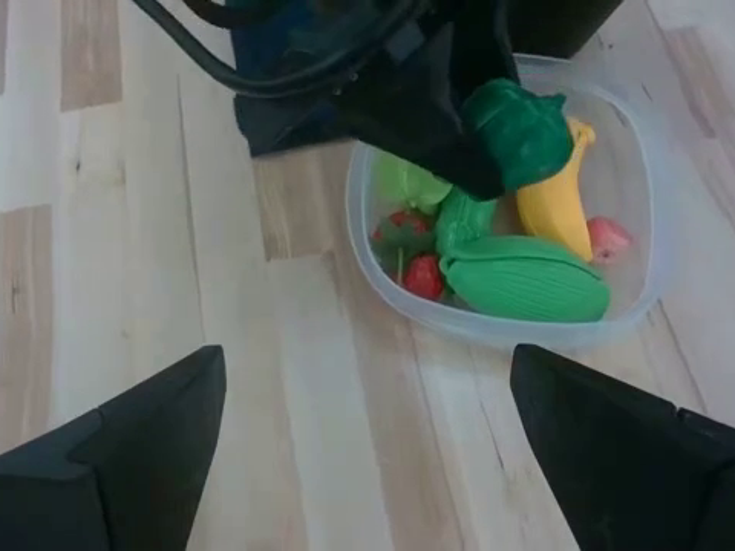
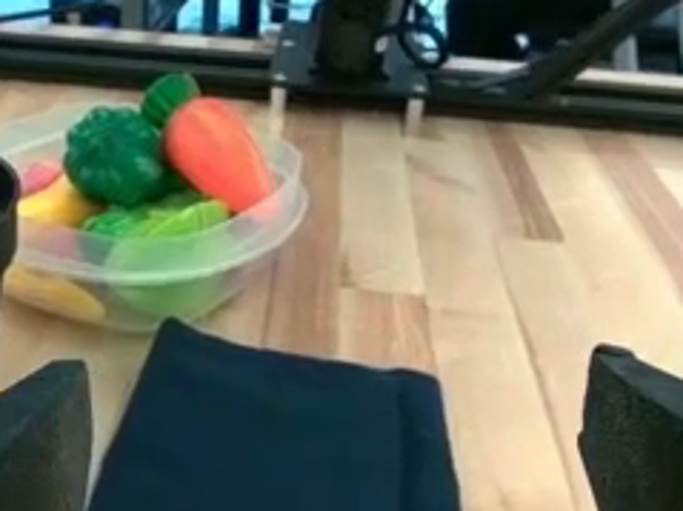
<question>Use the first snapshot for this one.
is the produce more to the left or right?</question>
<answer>right</answer>
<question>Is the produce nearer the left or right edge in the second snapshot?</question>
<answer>left</answer>
